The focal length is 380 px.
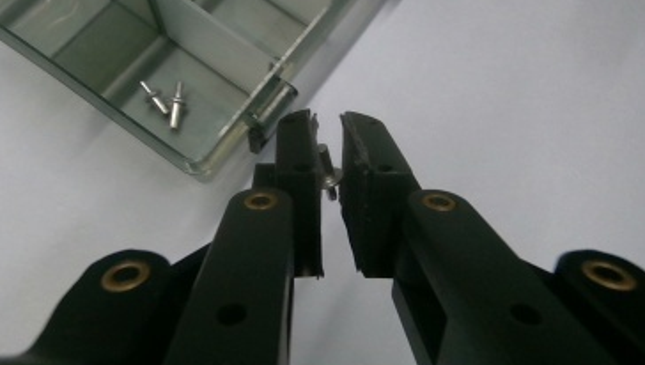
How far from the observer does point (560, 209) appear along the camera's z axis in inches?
7.80

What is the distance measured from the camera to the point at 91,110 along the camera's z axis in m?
0.164

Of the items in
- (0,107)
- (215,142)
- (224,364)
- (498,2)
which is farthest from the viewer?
(498,2)

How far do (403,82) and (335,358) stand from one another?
0.442 feet

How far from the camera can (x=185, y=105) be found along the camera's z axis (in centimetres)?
17.3

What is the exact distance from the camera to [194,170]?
13.1 cm

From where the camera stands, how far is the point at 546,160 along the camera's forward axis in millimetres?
203

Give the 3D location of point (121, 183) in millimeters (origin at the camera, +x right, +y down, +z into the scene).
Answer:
(-87, 0, 160)

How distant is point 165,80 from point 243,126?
0.060 meters

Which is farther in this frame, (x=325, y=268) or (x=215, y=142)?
(x=325, y=268)

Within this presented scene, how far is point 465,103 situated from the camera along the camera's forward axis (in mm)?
202

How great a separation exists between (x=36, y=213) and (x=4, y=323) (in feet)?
0.140

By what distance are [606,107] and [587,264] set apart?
0.198 meters

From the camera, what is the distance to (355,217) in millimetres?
95

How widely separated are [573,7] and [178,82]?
23.1cm

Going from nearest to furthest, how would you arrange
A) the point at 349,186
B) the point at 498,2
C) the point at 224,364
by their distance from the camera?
the point at 224,364 < the point at 349,186 < the point at 498,2

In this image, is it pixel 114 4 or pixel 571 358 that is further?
pixel 114 4

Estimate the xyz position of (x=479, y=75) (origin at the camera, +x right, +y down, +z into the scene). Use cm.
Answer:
(8.3, -5.7, 20.8)

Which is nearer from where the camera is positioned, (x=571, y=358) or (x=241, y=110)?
(x=571, y=358)

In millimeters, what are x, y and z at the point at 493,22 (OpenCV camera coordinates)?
(96, -90, 219)

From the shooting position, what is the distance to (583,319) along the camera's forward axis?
0.201ft

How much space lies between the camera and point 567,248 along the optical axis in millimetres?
193

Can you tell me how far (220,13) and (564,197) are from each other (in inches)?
7.74
